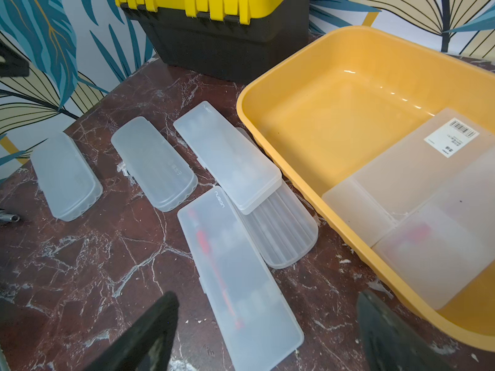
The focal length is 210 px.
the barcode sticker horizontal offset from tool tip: 22.3 cm to the right.
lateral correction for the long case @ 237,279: 3.3 cm to the left.
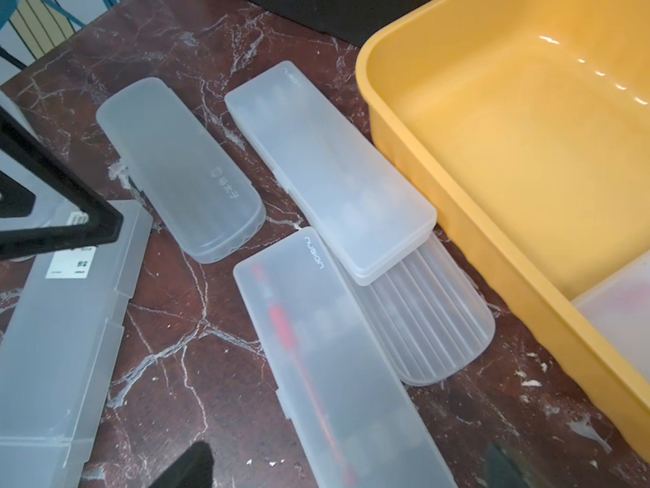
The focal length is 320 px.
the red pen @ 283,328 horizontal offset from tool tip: 4.4 cm to the left.
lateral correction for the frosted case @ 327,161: 1.6 cm to the left.
